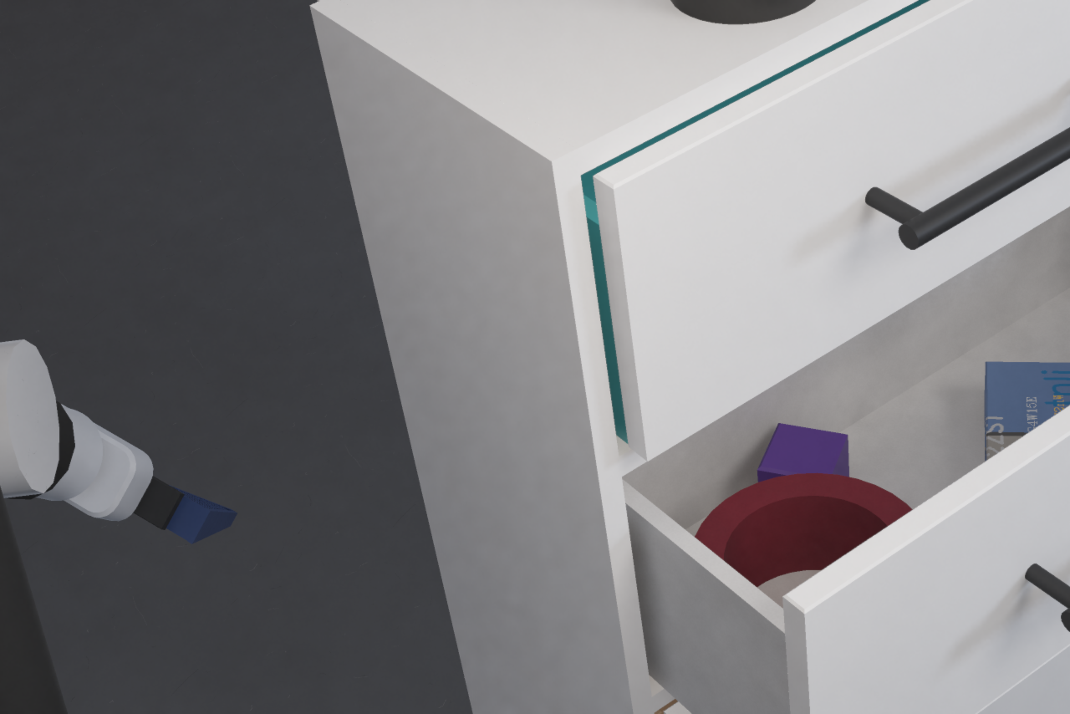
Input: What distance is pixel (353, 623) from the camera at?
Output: Roughly 1300 millimeters
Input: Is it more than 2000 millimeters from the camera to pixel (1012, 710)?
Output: No
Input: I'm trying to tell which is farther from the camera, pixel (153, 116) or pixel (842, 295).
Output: Pixel (153, 116)
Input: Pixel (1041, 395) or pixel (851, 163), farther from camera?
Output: Pixel (1041, 395)
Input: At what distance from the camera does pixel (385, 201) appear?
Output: Roughly 782 millimeters
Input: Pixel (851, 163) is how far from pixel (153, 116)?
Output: Roughly 1293 millimeters
